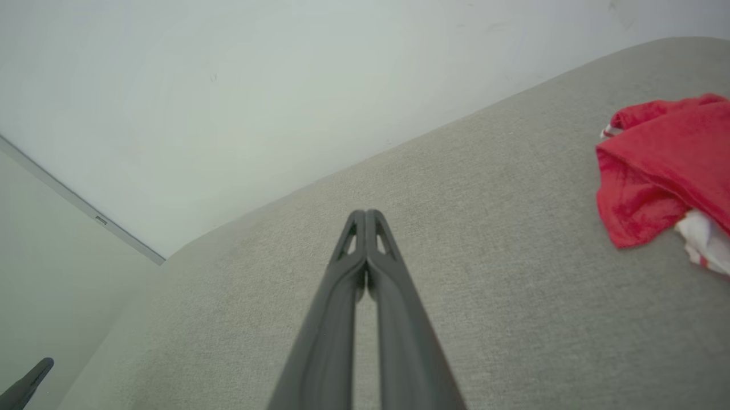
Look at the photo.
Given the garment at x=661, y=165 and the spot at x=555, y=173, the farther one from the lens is the spot at x=555, y=173.
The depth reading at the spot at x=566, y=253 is 8 inches.
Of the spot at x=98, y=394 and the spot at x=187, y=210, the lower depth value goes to the spot at x=98, y=394.
